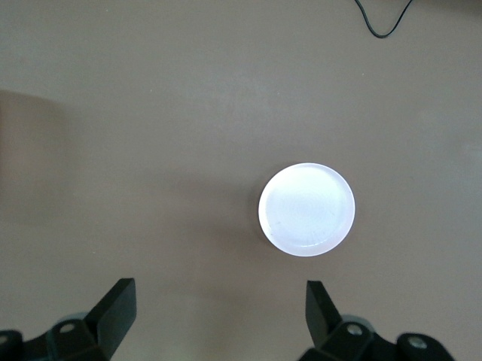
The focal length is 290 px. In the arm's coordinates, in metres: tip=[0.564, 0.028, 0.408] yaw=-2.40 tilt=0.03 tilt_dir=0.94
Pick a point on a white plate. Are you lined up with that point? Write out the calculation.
White plate: at (307, 209)
Going straight down, the gripper lands at: (240, 186)
Offset right in the picture: about 0.131 m
Offset up in the picture: about -0.045 m
Picture right, in the arm's axes = (cos(yaw), sin(yaw)) = (cos(-2.40), sin(-2.40)) = (-0.737, -0.675)
Picture up, in the arm's axes = (-sin(yaw), cos(yaw)) = (0.675, -0.737)
Move = offset right * picture right + offset up * picture up = 0.131 * (-0.737, -0.675) + (-0.045) * (0.675, -0.737) = (-0.127, -0.055) m
New position = tip + move = (0.564, 0.028) + (-0.127, -0.055) = (0.437, -0.027) m
Distance to move = sqrt((-0.127)^2 + (-0.055)^2) = 0.138 m
Lined up (within 0.02 m)? 0.138 >= 0.02, so no
